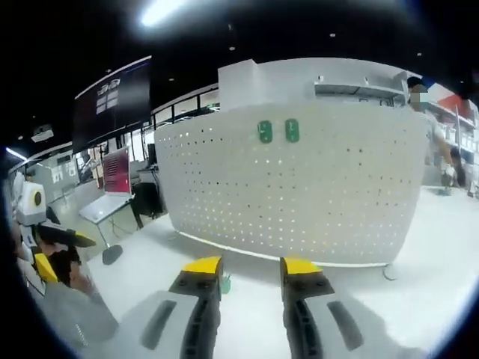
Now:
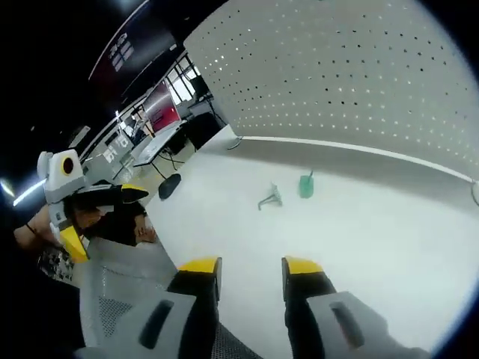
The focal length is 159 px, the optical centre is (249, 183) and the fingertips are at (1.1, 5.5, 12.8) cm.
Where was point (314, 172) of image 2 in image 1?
[232, 275]
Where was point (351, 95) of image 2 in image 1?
[272, 222]
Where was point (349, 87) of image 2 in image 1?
[272, 217]
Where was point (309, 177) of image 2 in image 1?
[227, 278]
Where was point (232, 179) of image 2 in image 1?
[167, 268]
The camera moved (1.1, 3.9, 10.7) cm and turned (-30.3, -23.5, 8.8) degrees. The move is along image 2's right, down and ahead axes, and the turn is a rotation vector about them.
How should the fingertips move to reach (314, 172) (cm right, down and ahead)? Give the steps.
Same point in image 1: (232, 275)
Lens distortion: too large to triangulate
Estimated depth ≈ 27.6 cm
Right of the camera ≈ 12.1 cm
Down from the camera ≈ -2.2 cm
From the fingertips = (right, down, depth) − fingertips = (12.1, -2.2, 27.6) − (1.1, 5.5, 12.8) = (11.0, -7.7, 14.8) cm
If I closed now, would that point be between the fingertips? no
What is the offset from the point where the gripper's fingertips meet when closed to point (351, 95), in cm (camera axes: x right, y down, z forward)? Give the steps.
Same point in image 1: (272, 222)
Lens distortion: too large to triangulate
Estimated depth ≈ 19.3 cm
Right of the camera ≈ 17.1 cm
Down from the camera ≈ -14.8 cm
From the fingertips = (right, down, depth) − fingertips = (17.1, -14.8, 19.3) − (1.1, 5.5, 12.8) = (16.0, -20.3, 6.5) cm
If I closed now, would that point be between the fingertips? no
